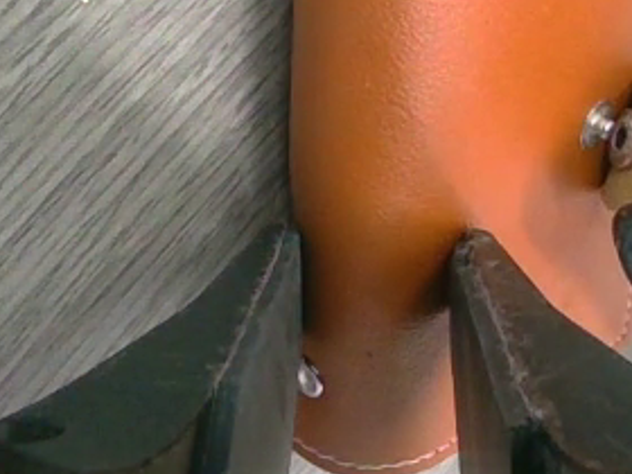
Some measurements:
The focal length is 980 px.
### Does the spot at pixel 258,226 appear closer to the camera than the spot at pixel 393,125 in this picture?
nope

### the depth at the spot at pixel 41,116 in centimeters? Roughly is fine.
about 12 cm

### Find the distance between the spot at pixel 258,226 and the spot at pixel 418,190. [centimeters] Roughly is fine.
about 3 cm

